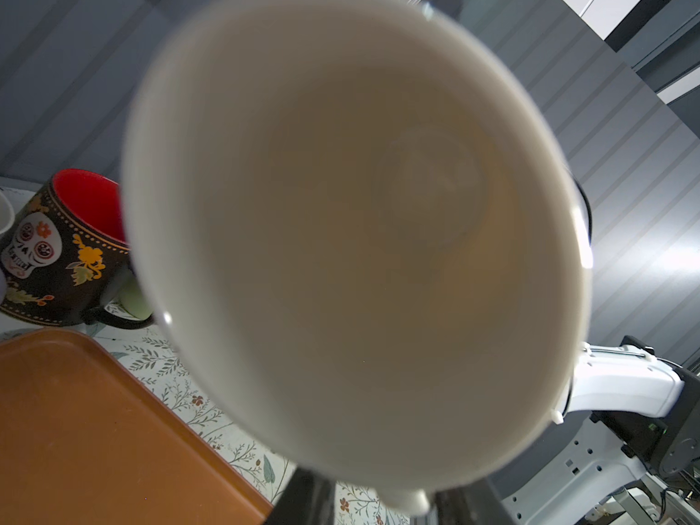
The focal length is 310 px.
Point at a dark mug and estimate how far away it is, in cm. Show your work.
Location: (60, 255)
Edges: (43, 186), (78, 323)
Span in the image = sqrt((78 - 43)**2 + (323 - 186)**2) = 141 px
Physical span ~ 12.9 cm
Distance from the camera = focal length * physical span / span in the image = 310 * 12.9 / 141 = 28.4 cm
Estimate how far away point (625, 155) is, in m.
0.69
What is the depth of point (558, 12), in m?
0.69
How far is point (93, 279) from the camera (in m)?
0.30
